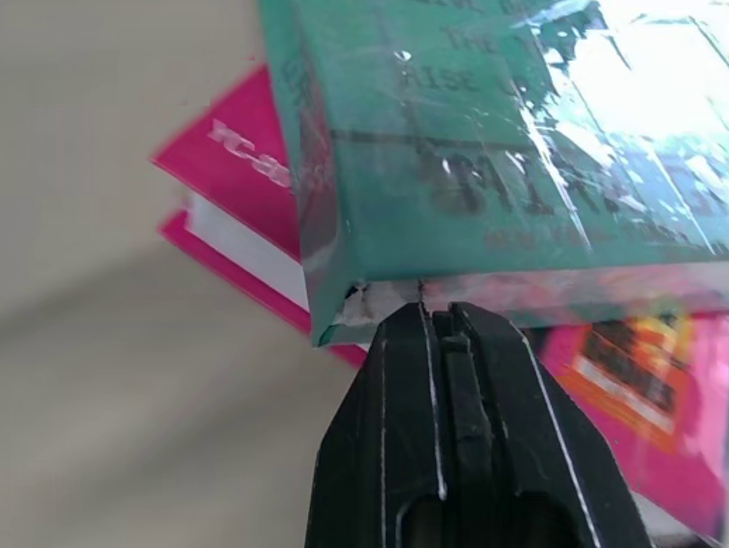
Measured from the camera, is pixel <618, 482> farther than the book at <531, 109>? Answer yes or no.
No
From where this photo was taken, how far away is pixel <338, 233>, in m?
0.098m
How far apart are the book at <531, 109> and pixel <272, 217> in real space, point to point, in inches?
2.5in
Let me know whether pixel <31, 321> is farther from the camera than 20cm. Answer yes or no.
No
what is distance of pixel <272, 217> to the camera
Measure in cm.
12.6cm
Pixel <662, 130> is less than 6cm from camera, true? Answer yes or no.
No
